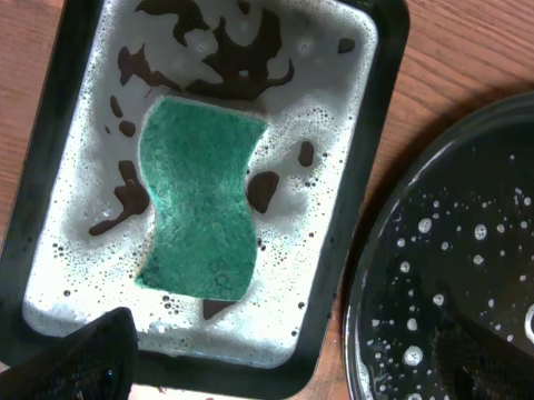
Q: For alignment with the small rectangular soapy tray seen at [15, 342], would you move the gripper left or right? Reply in plain English.
A: Left for the small rectangular soapy tray.
Q: For alignment with the green sponge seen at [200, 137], would you move the gripper left or right? Reply in plain English.
A: Left for the green sponge.
Q: how far is the small rectangular soapy tray off the gripper line vertically in the hand cam
Reply in plain English.
A: Shift 8.6 cm down to line up.
Q: From the tips of the fingers, how far forward along the approach axis is the small rectangular soapy tray? Reply in plain English.
A: 7.2 cm forward.
